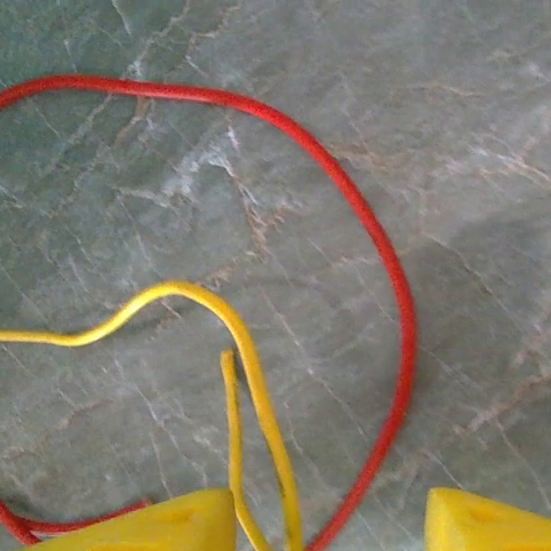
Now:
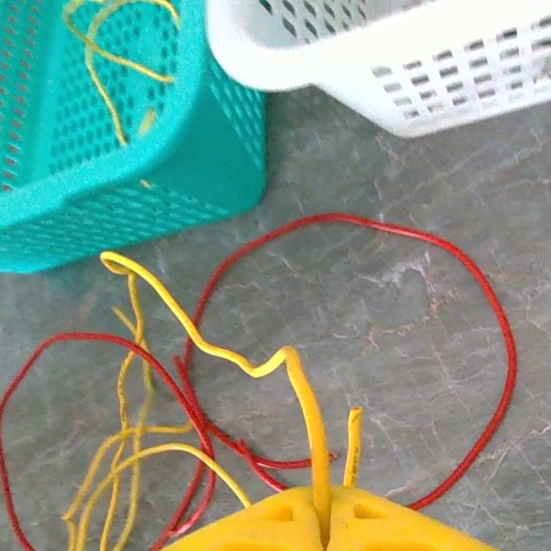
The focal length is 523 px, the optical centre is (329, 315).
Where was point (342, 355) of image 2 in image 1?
[126, 338]
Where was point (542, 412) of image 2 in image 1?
[467, 396]
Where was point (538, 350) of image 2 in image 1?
[449, 288]
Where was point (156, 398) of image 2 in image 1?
out of view
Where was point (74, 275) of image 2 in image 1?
out of view
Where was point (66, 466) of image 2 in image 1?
out of view
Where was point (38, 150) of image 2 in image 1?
out of view
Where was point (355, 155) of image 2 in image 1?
out of view
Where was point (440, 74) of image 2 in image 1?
out of view
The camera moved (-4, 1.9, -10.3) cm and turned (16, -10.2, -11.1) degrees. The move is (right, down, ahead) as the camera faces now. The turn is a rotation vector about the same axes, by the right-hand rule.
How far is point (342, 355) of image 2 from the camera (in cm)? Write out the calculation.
Same point in image 1: (126, 338)
Lens distortion: small
Without the rotation = (126, 338) rotated by (-16, 10.2, 11.1) degrees = (206, 453)
Shift in x = 206 − 342 = -136 px
Pixels from centre = 206 − 329 = -123 px
Depth = (focal length × move right − pixels from centre × move ahead) / shift = (523 × (-4) − (-123) × (-10.3)) / (-136) = (-2092 − 1266.9) / (-136) = -3358.9 / (-136) = 24.7 cm
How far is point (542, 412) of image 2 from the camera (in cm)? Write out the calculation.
Same point in image 1: (467, 396)
Lens distortion: small
Without the rotation = (467, 396) rotated by (-16, 10.2, 11.1) degrees = (555, 609)
Shift in y = 609 − 412 = 197 px
Pixels from centre = 609 − 315 = 294 px
Depth = (focal length × move down − pixels from centre × move ahead) / shift = (523 × 1.9 − 294 × (-10.3)) / 197 = (993.7 − (-3028.2)) / 197 = 4021.9 / 197 = 20.4 cm
